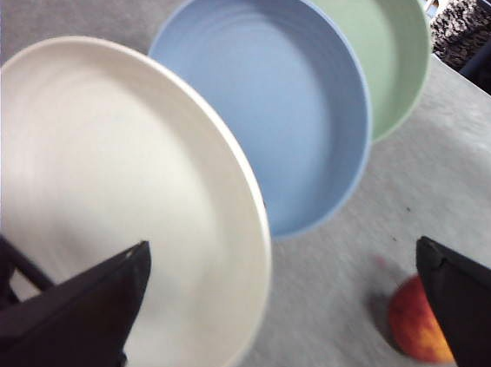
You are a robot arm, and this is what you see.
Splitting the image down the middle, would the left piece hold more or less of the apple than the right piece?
less
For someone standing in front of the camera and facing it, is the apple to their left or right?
left
